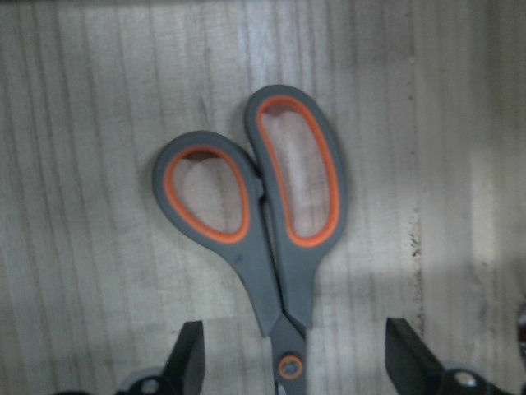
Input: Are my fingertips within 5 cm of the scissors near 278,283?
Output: Yes
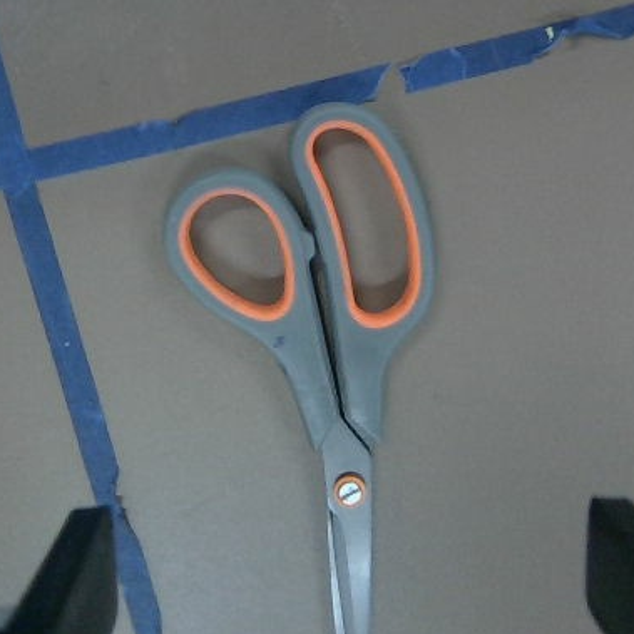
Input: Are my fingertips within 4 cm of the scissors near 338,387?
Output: No
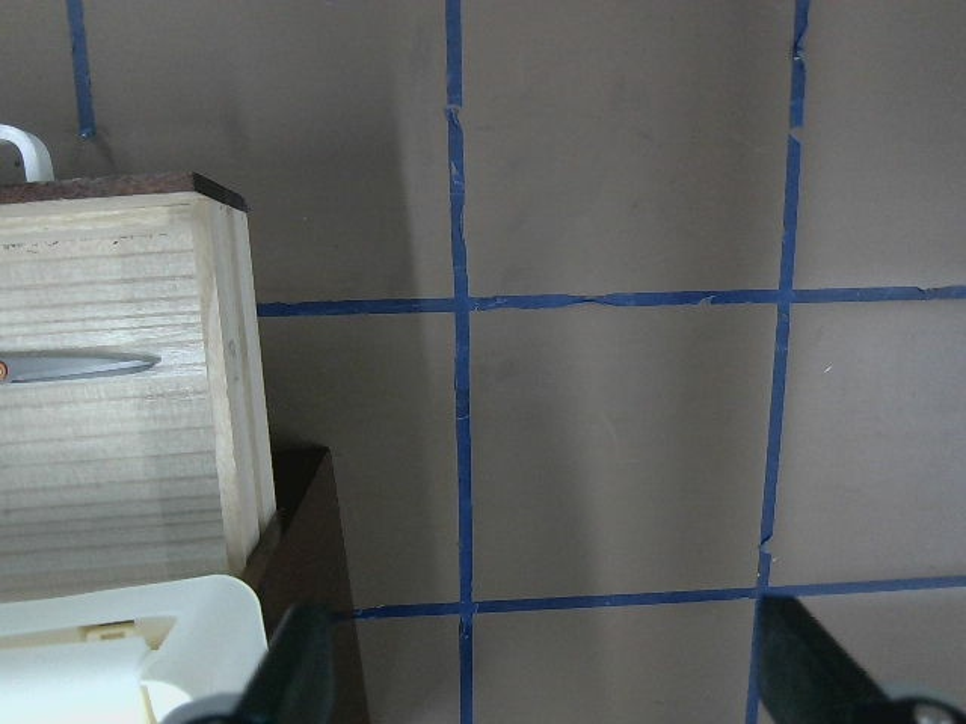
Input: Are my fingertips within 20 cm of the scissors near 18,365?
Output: No
